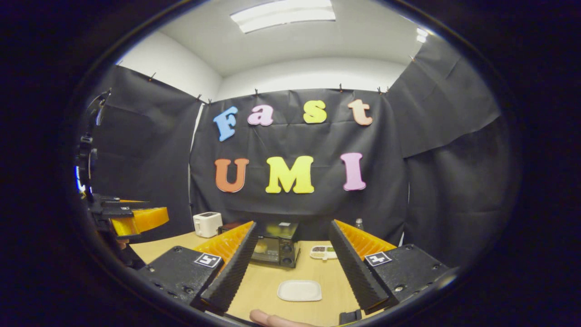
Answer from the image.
From the camera's point of view, which is nearer: the spot at (362, 182) or the spot at (307, 255)?

The spot at (307, 255).

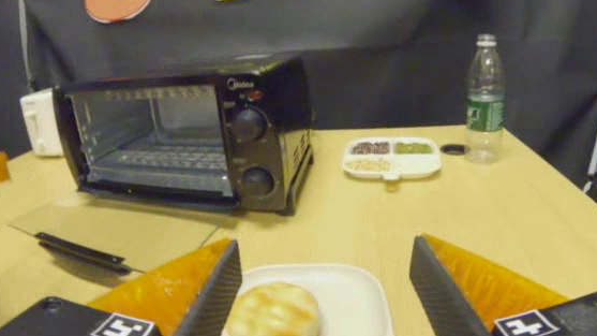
From the camera's point of view, which is nearer: the spot at (426, 136) or the round bun near (274, 319)?

The round bun near (274, 319).

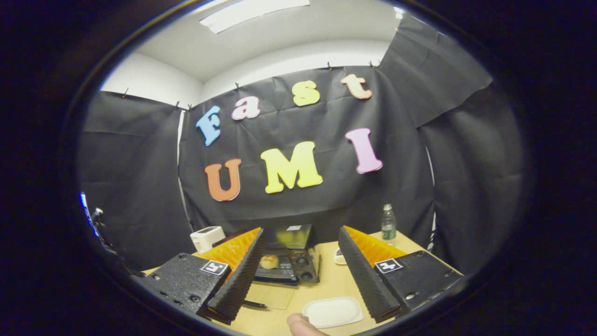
From the camera's point of view, which is nearer: the bottle near (388, 224) or the oven near (287, 254)?

The oven.

